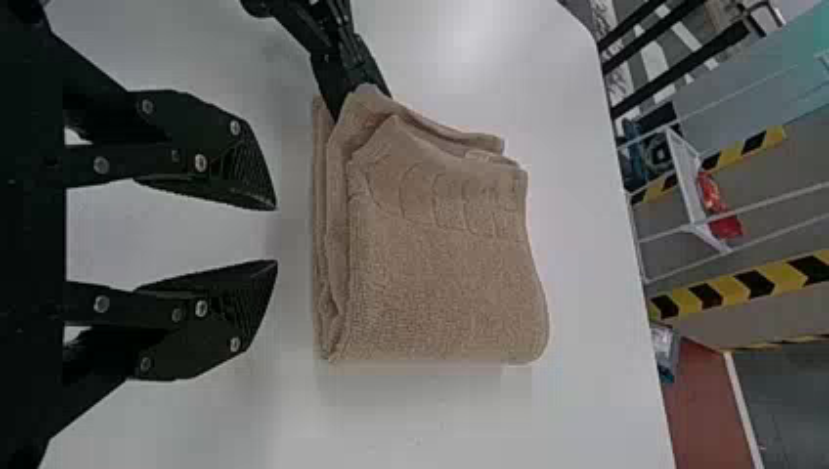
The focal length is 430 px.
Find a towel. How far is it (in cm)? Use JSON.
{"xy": [431, 294], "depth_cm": 27.9}
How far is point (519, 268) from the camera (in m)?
0.334
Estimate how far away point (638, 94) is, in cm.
195.9
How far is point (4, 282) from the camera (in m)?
0.093
